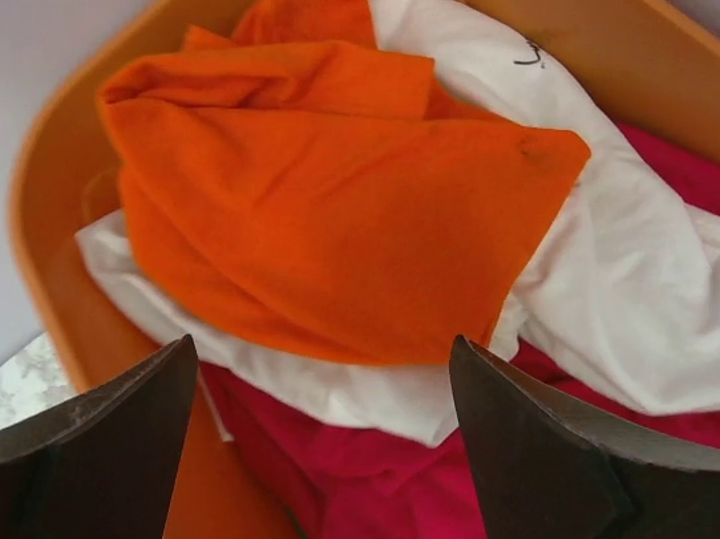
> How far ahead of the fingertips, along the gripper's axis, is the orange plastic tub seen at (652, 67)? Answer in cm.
The orange plastic tub seen at (652, 67) is 11.6 cm ahead.
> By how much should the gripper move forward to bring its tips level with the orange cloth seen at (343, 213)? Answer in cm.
The orange cloth seen at (343, 213) is 9.0 cm ahead.
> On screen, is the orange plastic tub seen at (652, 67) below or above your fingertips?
The orange plastic tub seen at (652, 67) appears above the fingertips in the picture.
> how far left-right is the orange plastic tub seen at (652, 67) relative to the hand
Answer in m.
0.133 m right, approximately.
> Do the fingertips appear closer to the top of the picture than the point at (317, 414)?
Yes.
